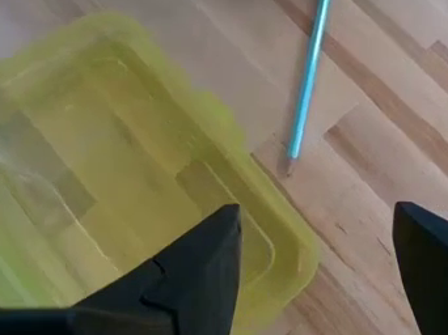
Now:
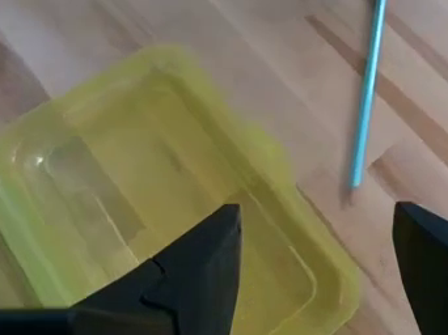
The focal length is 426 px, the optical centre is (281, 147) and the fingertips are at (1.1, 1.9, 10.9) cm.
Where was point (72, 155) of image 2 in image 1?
[11, 127]
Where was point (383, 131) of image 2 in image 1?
[338, 98]
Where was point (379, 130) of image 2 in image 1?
[334, 96]
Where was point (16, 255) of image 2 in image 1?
out of view
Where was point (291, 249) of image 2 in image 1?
[248, 217]
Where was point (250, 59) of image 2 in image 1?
[202, 26]
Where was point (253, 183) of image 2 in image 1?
[207, 153]
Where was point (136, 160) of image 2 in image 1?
[83, 132]
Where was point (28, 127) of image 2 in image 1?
out of view
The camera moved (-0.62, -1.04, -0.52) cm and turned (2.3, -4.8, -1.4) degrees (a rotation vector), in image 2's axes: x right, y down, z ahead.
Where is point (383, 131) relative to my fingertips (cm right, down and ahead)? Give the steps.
Same point in image 1: (338, 98)
Lens distortion: small, but the point shifts too little to triangulate reliably
Depth ≈ 29.5 cm
Right of the camera = (x - centre x) · depth / focal length = (383 - 281) · 29.5 / 426 = 7.1 cm
Down from the camera = (y - centre y) · depth / focal length = (131 - 147) · 29.5 / 426 = -1.1 cm
From the fingertips = (right, down, depth) - fingertips = (7.1, -1.1, 29.5) - (1.1, 1.9, 10.9) = (6.0, -3.0, 18.6) cm
If I closed now, would that point be between the fingertips? no
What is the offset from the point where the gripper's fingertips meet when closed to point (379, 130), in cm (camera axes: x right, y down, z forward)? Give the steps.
Same point in image 1: (334, 96)
Lens distortion: small
Corrected for the turn = (334, 96) rotated by (-2.3, 4.8, 1.4) degrees = (371, 114)
Parallax in y = 114 - 130 = -16 px
Pixels from centre = 114 - 147 = -33 px
Depth = (focal length · move down - pixels from centre · move ahead) / parallax = (426 · (-1.04) - (-33) · (-0.52)) / (-16) = (-443.04 - 17.16) / (-16) = -460.2 / (-16) = 28.8 cm
Right of the camera = (x - centre x) · depth / focal length = (379 - 281) · 28.8 / 426 = 6.6 cm
Down from the camera = (y - centre y) · depth / focal length = (130 - 147) · 28.8 / 426 = -1.1 cm
From the fingertips = (right, down, depth) - fingertips = (6.6, -1.1, 28.8) - (1.1, 1.9, 10.9) = (5.5, -3.0, 17.9) cm
If I closed now, would that point be between the fingertips? no
